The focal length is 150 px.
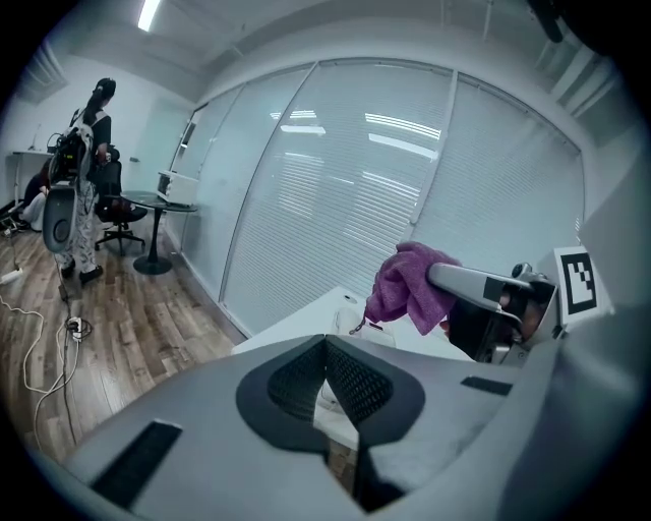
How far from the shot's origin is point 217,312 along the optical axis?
1174 mm

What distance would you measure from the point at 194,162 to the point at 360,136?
86.35 inches

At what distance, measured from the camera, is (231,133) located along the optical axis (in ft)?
3.81

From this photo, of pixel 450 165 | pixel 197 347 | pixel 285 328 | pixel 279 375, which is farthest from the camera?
pixel 197 347

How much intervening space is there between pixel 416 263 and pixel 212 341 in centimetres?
132.8

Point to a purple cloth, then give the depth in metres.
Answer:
(402, 287), 0.169 metres

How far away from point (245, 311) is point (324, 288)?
0.73 m

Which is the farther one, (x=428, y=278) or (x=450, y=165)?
(x=450, y=165)

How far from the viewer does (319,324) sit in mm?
396

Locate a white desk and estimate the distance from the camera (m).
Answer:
(294, 327), 0.345 m

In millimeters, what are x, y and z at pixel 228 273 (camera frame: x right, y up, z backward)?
(-813, -118, -1175)

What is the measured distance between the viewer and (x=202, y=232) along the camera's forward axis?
4.406 feet

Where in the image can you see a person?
(90,173)

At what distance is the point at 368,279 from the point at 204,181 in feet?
6.24

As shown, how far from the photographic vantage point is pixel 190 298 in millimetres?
1144

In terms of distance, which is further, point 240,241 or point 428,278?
point 240,241

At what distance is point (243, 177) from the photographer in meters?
1.05

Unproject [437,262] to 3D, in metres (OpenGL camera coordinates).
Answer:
(0.126, -0.003, -0.150)

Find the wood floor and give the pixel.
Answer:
(131, 316)

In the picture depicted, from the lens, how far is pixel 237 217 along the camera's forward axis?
1078mm

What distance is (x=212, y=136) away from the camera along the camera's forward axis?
133.7 cm
